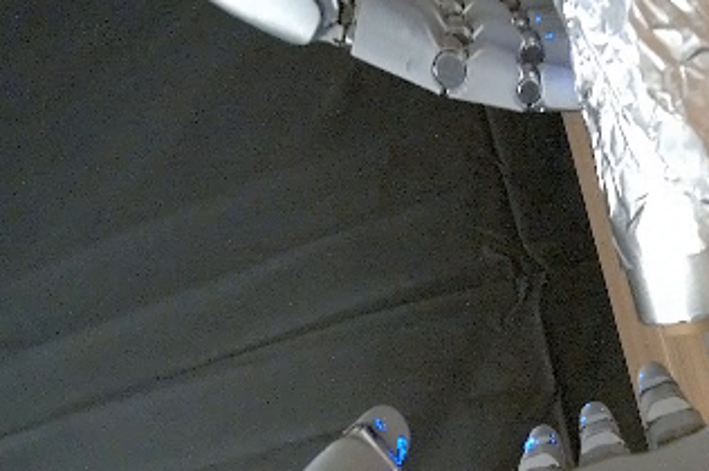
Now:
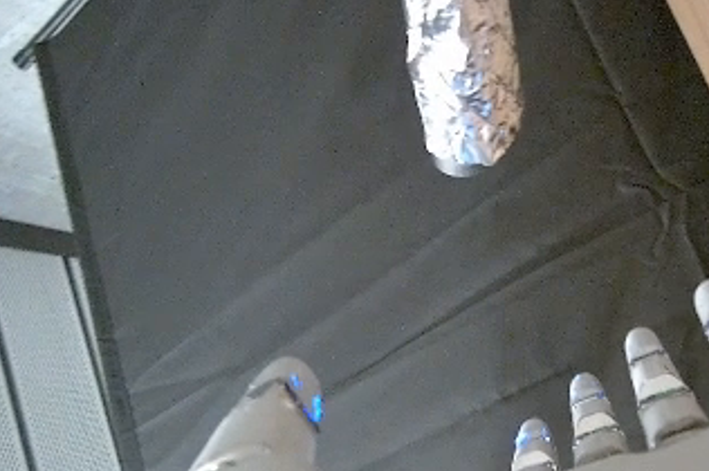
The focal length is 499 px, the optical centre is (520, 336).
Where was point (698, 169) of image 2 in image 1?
[559, 253]
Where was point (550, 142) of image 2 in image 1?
[421, 191]
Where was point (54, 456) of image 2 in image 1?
out of view
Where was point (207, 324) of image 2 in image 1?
[5, 283]
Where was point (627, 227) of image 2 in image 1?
[483, 290]
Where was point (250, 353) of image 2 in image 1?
[47, 328]
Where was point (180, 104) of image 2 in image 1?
[44, 41]
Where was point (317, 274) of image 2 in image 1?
[151, 259]
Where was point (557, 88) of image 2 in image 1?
[444, 142]
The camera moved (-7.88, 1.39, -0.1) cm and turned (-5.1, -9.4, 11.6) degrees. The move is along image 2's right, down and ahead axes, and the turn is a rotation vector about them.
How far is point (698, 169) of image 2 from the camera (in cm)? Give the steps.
In image 1: (559, 253)
Lens distortion: small, but non-square pixels can throw off triangulation
Estimated depth ≈ 52.2 cm
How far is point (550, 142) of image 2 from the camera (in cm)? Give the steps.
In image 1: (421, 191)
Lens distortion: small, but non-square pixels can throw off triangulation
Estimated depth ≈ 54.7 cm
